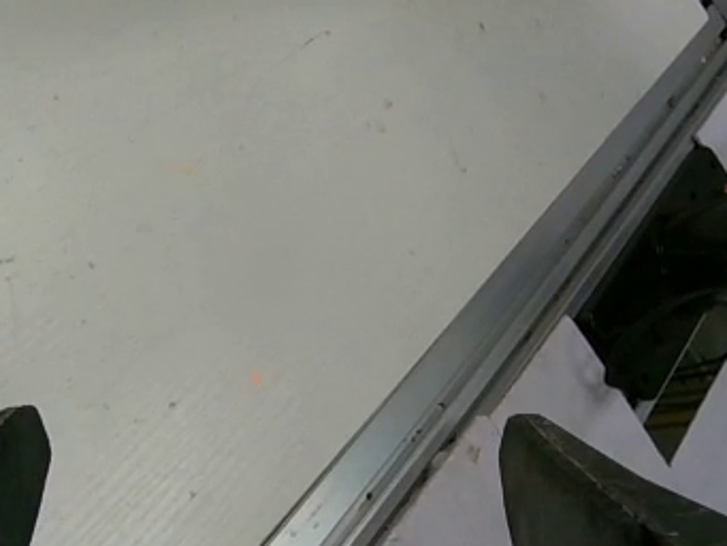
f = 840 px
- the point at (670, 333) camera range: 53.0 centimetres.
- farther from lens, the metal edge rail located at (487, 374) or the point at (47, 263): The metal edge rail located at (487, 374).
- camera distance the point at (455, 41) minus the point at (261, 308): 12.1 centimetres.
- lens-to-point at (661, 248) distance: 53.2 centimetres.
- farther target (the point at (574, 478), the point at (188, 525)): The point at (188, 525).
